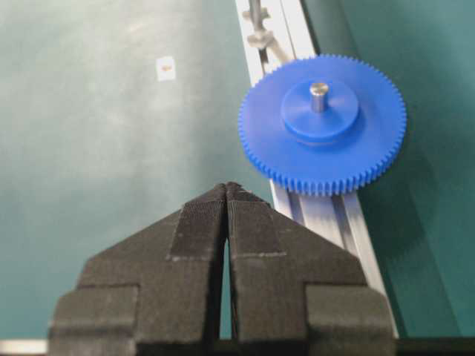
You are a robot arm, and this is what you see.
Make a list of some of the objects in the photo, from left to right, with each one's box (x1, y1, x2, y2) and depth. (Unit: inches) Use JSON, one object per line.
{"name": "small white sticker", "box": [156, 56, 176, 82], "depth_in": 18.5}
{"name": "silver aluminum rail", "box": [235, 0, 387, 297], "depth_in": 17.2}
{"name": "blue plastic gear", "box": [238, 55, 407, 196], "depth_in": 12.9}
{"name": "metal shaft", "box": [310, 82, 329, 113], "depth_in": 12.6}

